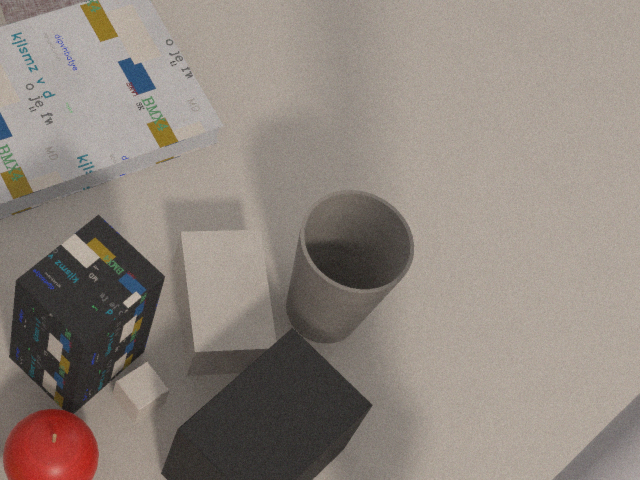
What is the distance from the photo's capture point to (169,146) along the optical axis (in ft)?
3.812

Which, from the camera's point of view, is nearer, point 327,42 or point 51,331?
point 51,331

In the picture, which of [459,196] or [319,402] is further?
[459,196]

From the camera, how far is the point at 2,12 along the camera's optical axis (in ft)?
7.040

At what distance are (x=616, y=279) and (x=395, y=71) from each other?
263mm

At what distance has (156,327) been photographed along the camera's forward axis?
1.105 metres

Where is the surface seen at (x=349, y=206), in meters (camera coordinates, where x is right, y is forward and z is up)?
(0.022, 1.078, 0.025)

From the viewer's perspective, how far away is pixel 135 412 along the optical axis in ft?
3.439

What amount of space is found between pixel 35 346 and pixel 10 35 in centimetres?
29.3

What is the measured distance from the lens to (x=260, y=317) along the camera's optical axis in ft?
3.539

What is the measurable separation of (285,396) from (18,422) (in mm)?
186

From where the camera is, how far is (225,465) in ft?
3.175

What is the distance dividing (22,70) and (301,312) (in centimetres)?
30.0

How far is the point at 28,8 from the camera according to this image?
2.160 meters

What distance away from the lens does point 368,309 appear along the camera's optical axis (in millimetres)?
1071

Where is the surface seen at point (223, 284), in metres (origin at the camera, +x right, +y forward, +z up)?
(-0.072, 1.085, -0.033)

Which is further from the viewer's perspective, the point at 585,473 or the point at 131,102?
the point at 131,102
